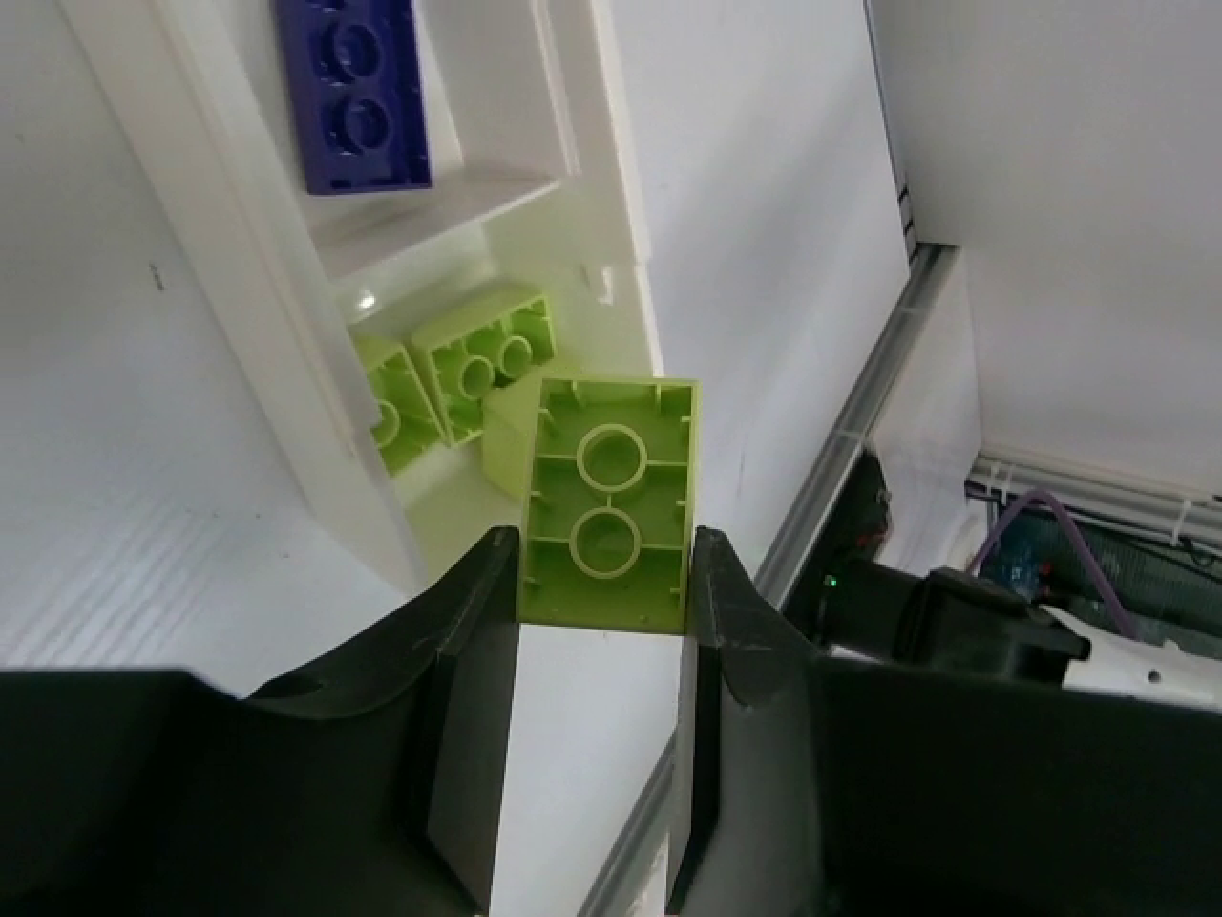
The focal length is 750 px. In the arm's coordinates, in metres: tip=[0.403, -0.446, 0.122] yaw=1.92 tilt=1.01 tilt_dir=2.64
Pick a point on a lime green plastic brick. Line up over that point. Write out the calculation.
Lime green plastic brick: pixel (608, 478)
Spot straight below the gripper: (580, 549)
Error right in the picture ≈ 0.002 m
Error up in the picture ≈ 0.015 m
Picture right, in the arm's axes = (cos(yaw), sin(yaw)) = (cos(1.92), sin(1.92)) = (-0.342, 0.940)
Picture up, in the arm's axes = (-sin(yaw), cos(yaw)) = (-0.940, -0.342)
Move = error right × picture right + error up × picture up = 0.002 × (-0.342, 0.940) + 0.015 × (-0.940, -0.342) = (-0.015, -0.003) m
Target = tip + move = (0.403, -0.446) + (-0.015, -0.003) = (0.388, -0.449) m
Distance to move = √((-0.015)² + (-0.003)²) = 0.015 m
Lined up to begin with (within 0.02 m)? 0.015 < 0.02, so yes
